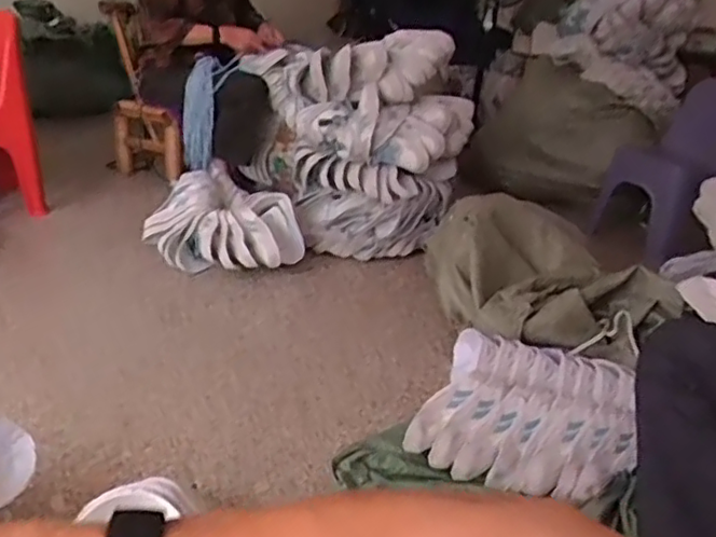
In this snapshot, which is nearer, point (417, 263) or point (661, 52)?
point (417, 263)

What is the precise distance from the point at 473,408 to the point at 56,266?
114.3 centimetres

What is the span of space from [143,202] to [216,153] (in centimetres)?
34.6

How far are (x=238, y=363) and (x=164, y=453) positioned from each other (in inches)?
11.83

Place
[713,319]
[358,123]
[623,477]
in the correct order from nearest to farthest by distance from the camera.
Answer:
[713,319]
[623,477]
[358,123]

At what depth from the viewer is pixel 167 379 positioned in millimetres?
1367

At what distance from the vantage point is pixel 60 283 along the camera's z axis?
5.481 feet

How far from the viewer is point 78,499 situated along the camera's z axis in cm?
106.6

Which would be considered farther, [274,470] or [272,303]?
[272,303]

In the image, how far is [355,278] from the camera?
184.1 centimetres

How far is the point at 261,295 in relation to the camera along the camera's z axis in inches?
68.07

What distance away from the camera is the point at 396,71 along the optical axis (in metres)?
1.769

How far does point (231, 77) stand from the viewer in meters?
2.168

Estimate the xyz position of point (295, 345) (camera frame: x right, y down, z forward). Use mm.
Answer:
(-137, 170, 1524)

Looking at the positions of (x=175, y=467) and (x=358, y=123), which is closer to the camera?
(x=175, y=467)

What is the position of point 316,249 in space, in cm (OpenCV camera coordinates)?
(-11.7, -5.3, 195.4)

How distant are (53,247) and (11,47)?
57.1 cm

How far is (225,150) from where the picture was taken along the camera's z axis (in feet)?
7.513

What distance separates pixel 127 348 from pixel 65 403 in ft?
0.660

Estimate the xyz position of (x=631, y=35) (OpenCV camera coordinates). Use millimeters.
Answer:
(851, -727, 2152)

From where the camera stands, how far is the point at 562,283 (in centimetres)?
158.7

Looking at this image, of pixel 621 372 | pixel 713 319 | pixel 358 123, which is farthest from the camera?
pixel 358 123

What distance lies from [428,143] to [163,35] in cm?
98.1
